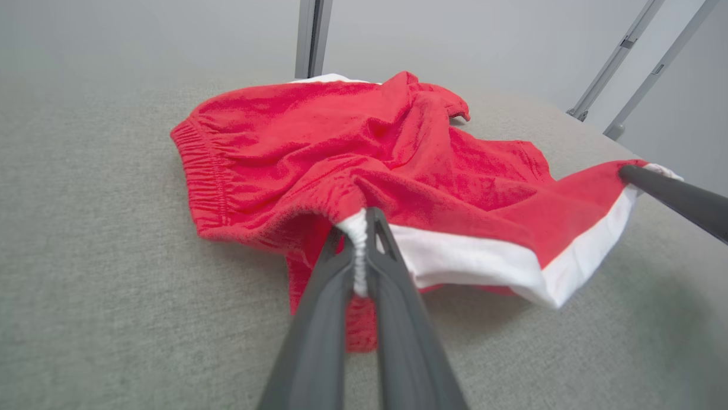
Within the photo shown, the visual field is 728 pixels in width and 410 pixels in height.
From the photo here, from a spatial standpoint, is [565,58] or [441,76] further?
[565,58]

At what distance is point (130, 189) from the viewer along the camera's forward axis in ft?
0.54

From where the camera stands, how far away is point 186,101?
0.823ft

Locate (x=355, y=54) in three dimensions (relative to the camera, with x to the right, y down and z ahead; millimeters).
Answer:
(-19, -350, 664)

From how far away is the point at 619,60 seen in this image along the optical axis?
1102 mm

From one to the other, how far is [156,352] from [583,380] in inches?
8.40

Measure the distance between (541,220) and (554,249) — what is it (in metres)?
0.02

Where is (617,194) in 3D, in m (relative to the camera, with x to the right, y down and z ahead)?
(0.177, -0.008, 0.195)

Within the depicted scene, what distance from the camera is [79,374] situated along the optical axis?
0.345 feet

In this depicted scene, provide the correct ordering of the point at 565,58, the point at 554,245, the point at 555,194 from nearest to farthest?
1. the point at 554,245
2. the point at 555,194
3. the point at 565,58

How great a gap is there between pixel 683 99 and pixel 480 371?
1.48 meters

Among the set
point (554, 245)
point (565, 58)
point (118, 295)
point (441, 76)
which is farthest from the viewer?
point (565, 58)

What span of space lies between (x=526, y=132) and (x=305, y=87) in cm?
29.0

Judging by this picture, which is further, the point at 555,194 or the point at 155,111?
the point at 155,111

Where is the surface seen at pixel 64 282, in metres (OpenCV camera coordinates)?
(-0.133, 0.035, 0.124)

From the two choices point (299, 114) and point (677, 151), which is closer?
point (299, 114)

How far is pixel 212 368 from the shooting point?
11.8 cm

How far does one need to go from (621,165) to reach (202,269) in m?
0.29

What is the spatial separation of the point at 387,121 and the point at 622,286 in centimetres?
22.1

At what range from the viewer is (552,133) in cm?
40.4

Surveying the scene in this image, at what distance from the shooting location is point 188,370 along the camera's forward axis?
0.12m

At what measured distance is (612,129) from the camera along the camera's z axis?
3.948 feet

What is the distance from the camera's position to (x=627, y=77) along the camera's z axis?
3.674 ft
